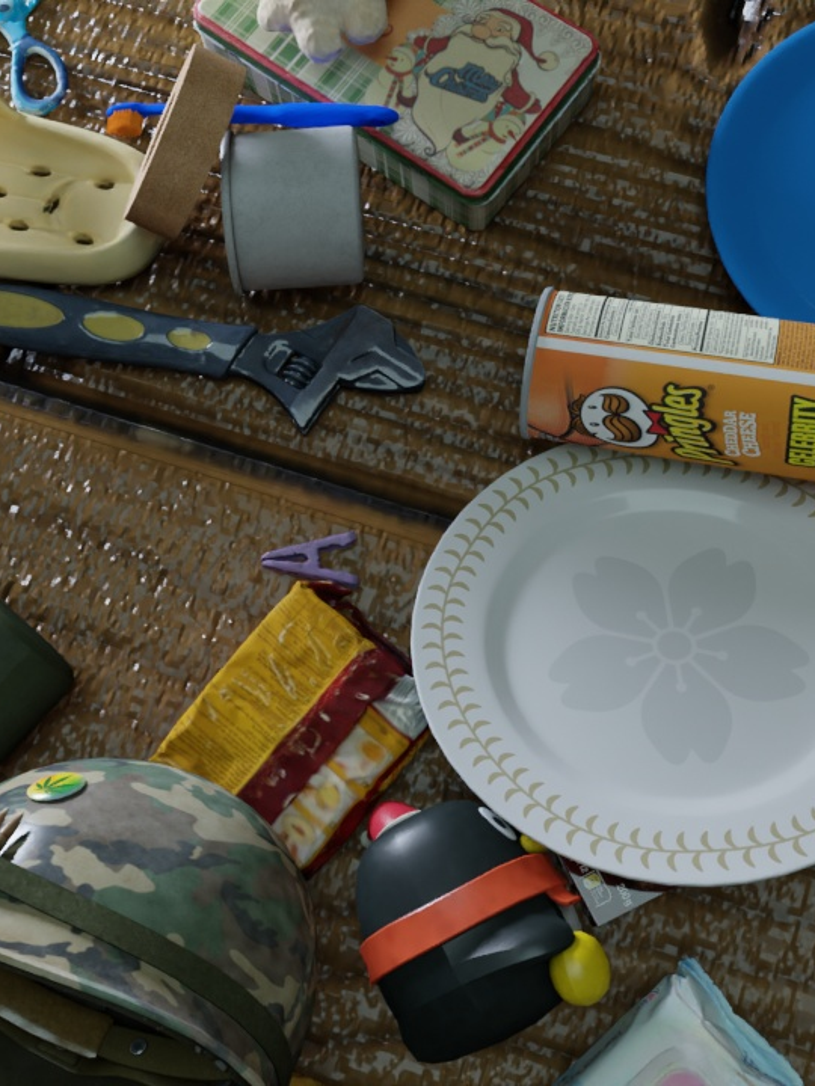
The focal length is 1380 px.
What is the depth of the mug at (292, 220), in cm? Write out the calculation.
Edge pixels: (292, 129), (292, 288)
Real size parallel to the image plane ≈ 8.4 cm
Size in pixels = 288 - 129 = 159 px
Depth = focal length * real size / size in pixels = 1380 * 8.4 / 159 = 72.9 cm
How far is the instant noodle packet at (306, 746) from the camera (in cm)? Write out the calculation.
Edge pixels: (336, 586), (194, 773)
Real size parallel to the image plane ≈ 11.3 cm
Size in pixels = sqrt((336 - 194)^2 + (773 - 586)^2) = 235 px
Depth = focal length * real size / size in pixels = 1380 * 11.3 / 235 = 66.4 cm
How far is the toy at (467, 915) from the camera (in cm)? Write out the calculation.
Edge pixels: (377, 815), (476, 1053)
Real size parallel to the image plane ≈ 11.3 cm
Size in pixels = sqrt((476 - 377)^2 + (1053 - 815)^2) = 258 px
Depth = focal length * real size / size in pixels = 1380 * 11.3 / 258 = 60.4 cm
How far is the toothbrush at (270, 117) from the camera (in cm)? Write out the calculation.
Edge pixels: (107, 119), (398, 119)
Real size parallel to the image plane ≈ 15.7 cm
Size in pixels = 398 - 107 = 291 px
Depth = focal length * real size / size in pixels = 1380 * 15.7 / 291 = 74.5 cm
